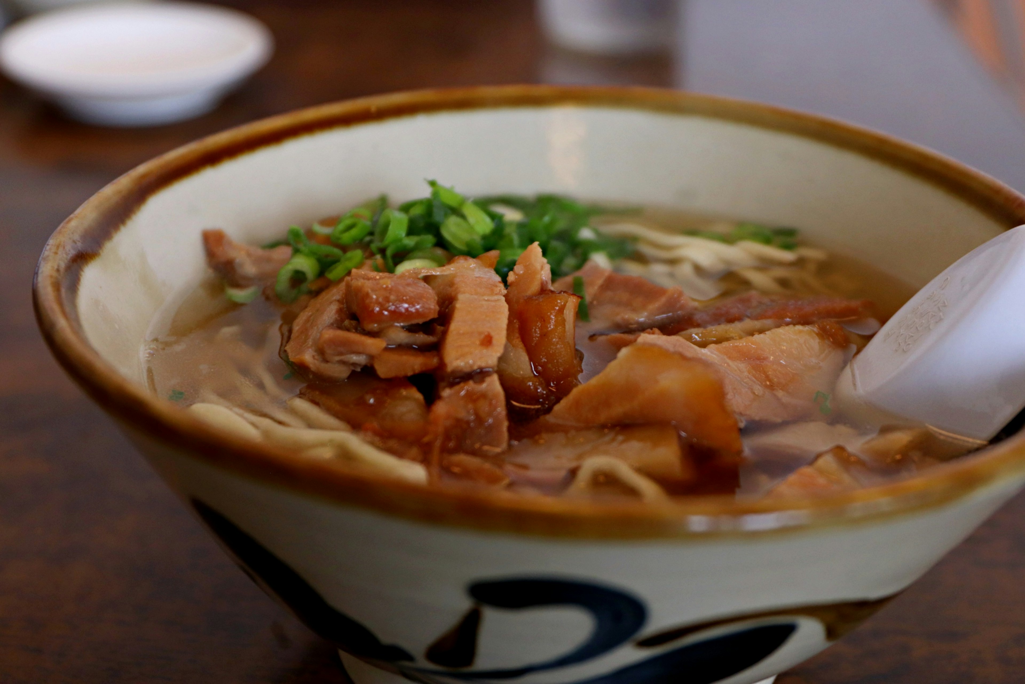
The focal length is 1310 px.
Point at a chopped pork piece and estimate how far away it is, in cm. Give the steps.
Position in the image: (771, 371)
Edge pixels: (629, 347), (834, 379)
Size in the image = √((834 − 629)² + (379 − 347)²) = 207 px
True size ≈ 3.7 cm
Distance from the camera = focal length × true size ÷ size in the image = 1310 × 3.7 ÷ 207 = 23.4 cm
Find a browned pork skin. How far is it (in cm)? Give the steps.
Position in the image: (771, 311)
Edge pixels: (660, 325), (871, 305)
Size in the image = √((871 − 660)² + (325 − 305)²) = 212 px
True size ≈ 4.2 cm
Distance from the camera = focal length × true size ÷ size in the image = 1310 × 4.2 ÷ 212 = 26.0 cm
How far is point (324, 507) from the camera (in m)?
0.160
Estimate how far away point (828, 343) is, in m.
0.244
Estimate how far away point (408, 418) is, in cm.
21.4
